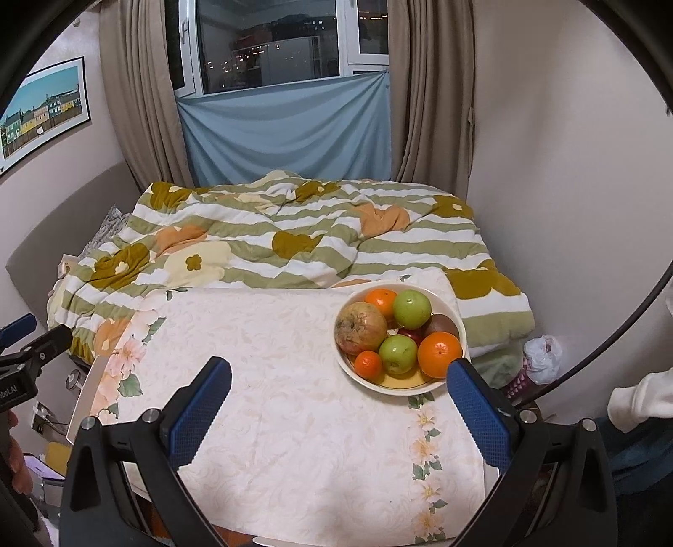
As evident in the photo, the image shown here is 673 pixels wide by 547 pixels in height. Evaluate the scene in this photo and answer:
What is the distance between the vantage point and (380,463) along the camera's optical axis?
25.6cm

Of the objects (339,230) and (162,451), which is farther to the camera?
(339,230)

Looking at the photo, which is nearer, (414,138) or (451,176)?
(414,138)

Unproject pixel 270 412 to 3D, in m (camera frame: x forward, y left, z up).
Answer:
(0.311, 0.089, -0.167)

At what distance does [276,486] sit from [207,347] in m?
0.251

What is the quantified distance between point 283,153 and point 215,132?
482 mm

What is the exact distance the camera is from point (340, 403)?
12.56 inches

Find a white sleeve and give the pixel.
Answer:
[639,399]

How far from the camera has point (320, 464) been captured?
0.259 metres

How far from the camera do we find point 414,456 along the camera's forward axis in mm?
258

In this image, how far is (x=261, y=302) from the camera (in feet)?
1.501

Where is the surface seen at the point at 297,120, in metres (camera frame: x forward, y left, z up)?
(1.284, 0.235, 0.984)

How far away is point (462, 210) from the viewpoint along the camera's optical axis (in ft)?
3.386

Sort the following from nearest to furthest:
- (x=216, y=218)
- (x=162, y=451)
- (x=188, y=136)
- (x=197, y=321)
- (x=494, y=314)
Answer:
(x=162, y=451)
(x=197, y=321)
(x=494, y=314)
(x=216, y=218)
(x=188, y=136)

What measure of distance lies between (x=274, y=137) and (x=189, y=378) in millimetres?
1467

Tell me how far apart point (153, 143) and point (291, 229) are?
3.790 ft

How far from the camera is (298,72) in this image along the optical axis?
1.081 m

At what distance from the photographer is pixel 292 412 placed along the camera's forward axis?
312mm
